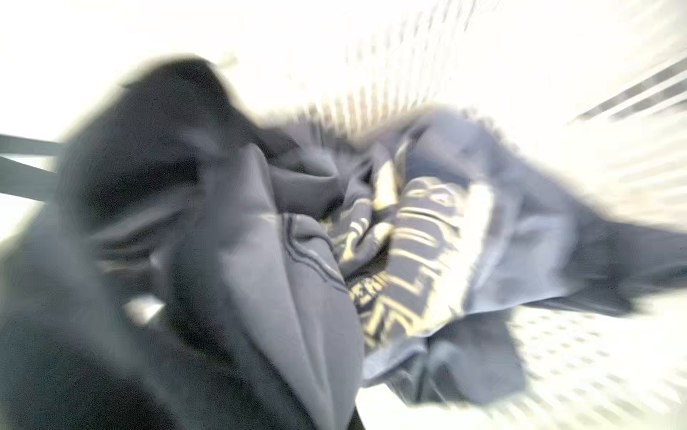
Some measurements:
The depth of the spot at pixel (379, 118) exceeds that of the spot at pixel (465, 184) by 6.5 cm.
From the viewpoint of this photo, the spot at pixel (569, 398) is 14.4 cm away.
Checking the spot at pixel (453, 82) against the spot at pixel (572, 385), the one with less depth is the spot at pixel (572, 385).
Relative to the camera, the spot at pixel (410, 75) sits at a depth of 18.1 cm.
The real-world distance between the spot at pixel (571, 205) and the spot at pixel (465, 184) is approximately 8.3 cm.
